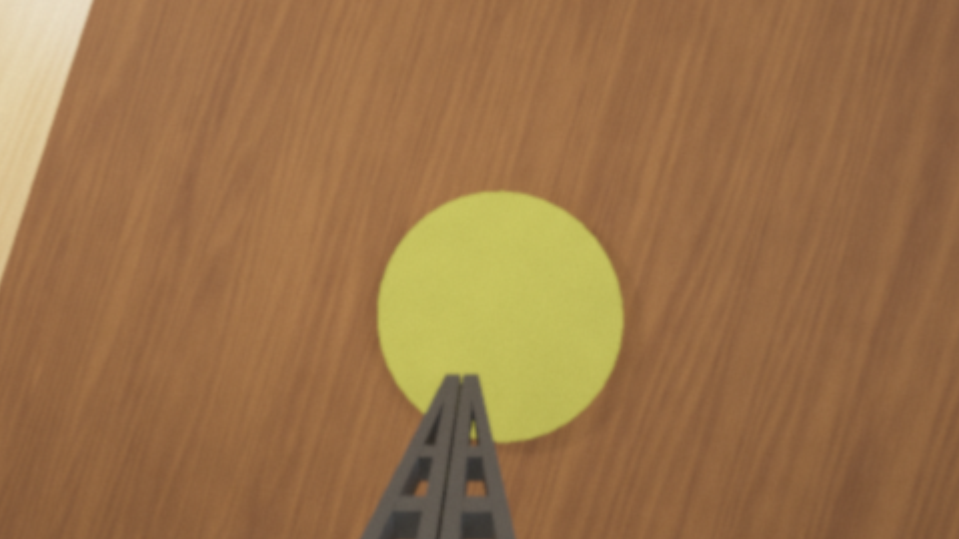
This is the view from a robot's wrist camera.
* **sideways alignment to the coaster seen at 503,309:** Right by 1 centimeter
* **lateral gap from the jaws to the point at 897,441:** Right by 14 centimeters
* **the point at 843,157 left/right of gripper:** Right
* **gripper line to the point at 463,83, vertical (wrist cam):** Up by 8 centimeters
